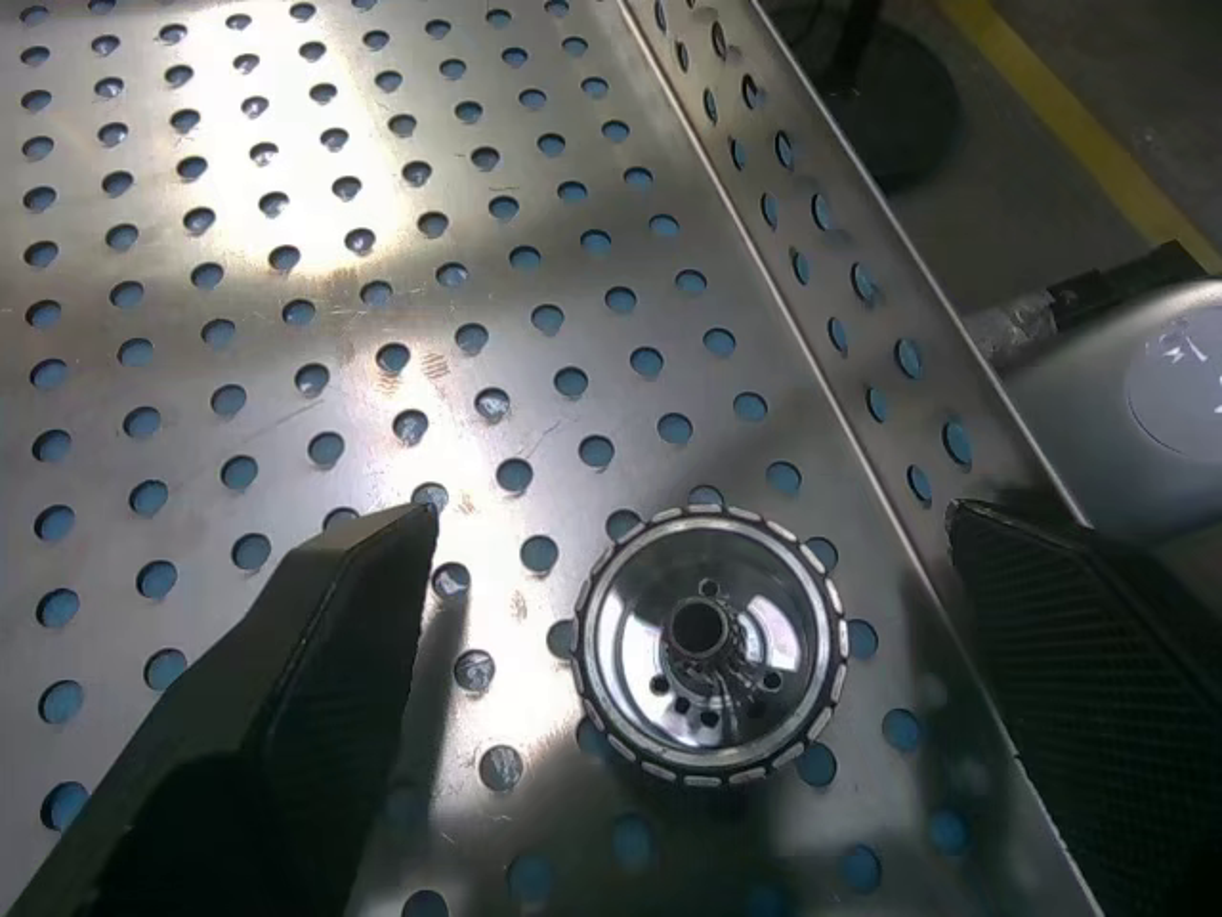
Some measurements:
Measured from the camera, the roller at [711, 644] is 94 millimetres away.
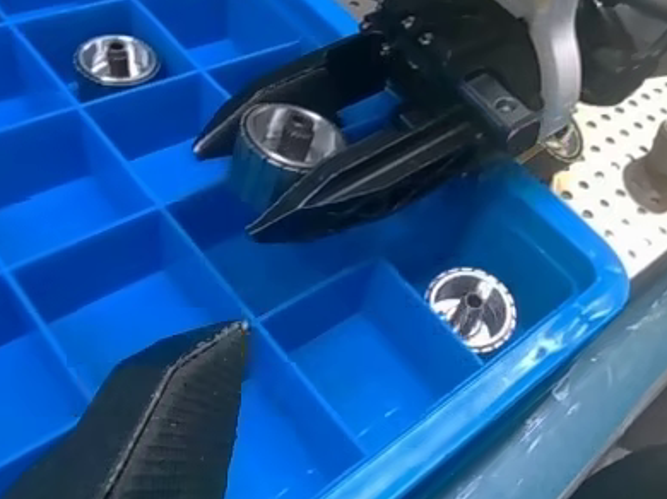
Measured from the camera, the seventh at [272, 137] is 206 millimetres away.
